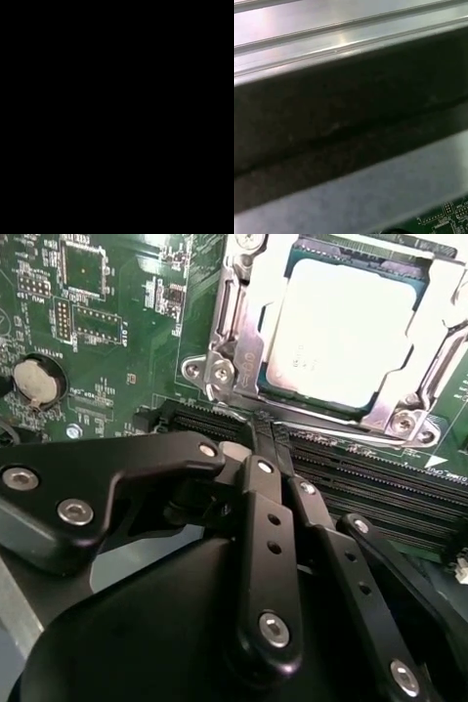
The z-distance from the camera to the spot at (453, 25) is 24.2 cm.
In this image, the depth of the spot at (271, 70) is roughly 18.8 cm.
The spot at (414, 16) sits 23.3 cm from the camera.
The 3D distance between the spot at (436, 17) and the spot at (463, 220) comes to 18.2 cm.
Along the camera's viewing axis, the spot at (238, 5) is 19.3 cm out.
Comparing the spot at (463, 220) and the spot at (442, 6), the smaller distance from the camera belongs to the spot at (463, 220).
